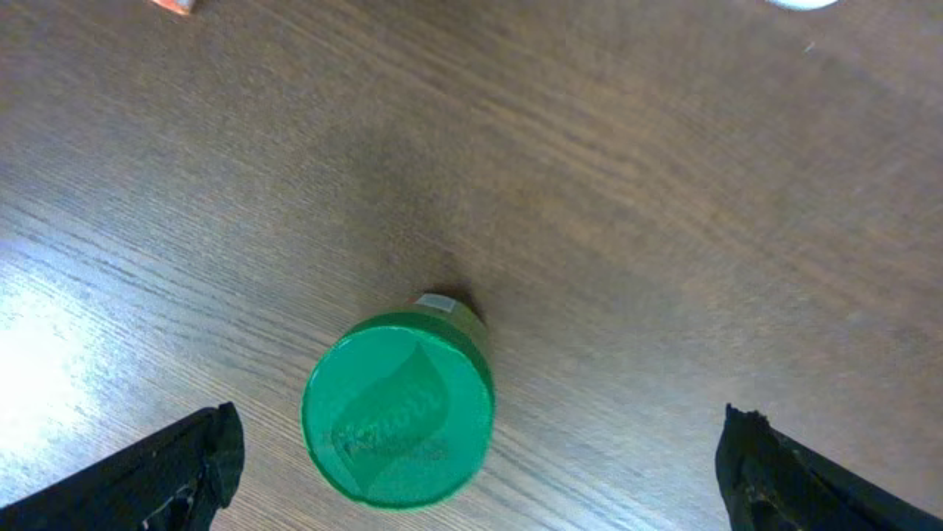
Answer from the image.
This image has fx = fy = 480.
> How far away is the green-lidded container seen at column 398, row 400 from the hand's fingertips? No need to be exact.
7cm
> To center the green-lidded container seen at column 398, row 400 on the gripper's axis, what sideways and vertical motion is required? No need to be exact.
2cm to the left; 4cm down
